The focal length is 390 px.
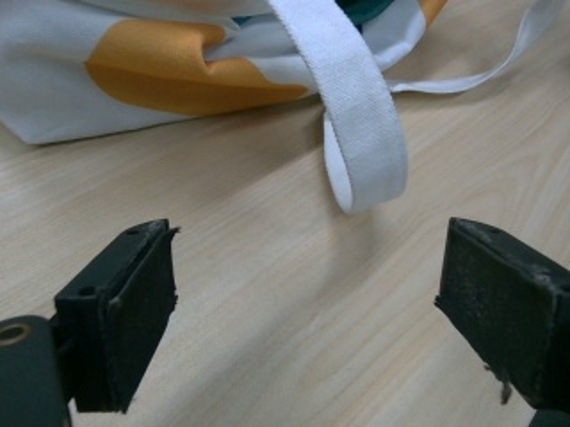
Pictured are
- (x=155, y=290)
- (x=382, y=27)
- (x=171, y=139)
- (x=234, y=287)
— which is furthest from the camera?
(x=382, y=27)

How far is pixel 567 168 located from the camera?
0.24m

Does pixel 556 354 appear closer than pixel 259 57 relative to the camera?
Yes

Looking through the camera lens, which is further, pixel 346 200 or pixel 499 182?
pixel 499 182

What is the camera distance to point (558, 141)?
25.5 centimetres

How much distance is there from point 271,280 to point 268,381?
40 millimetres

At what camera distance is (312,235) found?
0.18 meters

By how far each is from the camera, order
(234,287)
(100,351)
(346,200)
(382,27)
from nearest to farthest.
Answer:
(100,351) < (234,287) < (346,200) < (382,27)

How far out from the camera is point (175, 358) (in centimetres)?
13.7

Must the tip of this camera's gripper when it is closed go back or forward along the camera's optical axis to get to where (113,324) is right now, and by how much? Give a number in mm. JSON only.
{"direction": "back", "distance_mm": 48}

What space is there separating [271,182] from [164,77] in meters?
0.07

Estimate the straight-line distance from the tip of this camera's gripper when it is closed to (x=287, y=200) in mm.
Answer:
77

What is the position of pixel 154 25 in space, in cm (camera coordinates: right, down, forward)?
(-5.0, -7.2, 14.7)

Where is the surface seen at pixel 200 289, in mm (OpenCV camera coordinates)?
(-34, 30, 154)

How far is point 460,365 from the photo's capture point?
0.15m

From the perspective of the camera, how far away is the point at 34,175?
0.573 feet

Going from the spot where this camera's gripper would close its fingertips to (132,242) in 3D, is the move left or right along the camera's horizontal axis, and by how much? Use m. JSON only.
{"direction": "left", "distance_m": 0.041}

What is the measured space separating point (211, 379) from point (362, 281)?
7.4 centimetres

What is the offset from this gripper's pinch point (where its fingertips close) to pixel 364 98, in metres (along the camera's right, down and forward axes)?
(0.018, -0.045, 0.012)

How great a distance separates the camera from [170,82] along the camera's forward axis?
17.5 centimetres

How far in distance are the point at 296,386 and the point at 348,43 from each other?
0.388 ft

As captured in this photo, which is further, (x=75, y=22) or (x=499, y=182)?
(x=499, y=182)

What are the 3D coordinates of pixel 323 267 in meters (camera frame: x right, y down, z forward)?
(0.017, 0.024, 0.169)

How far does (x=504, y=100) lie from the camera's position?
0.28 m

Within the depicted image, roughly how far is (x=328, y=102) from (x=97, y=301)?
0.09 metres

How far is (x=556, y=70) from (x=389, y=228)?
0.808ft

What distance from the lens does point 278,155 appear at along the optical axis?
0.21 meters
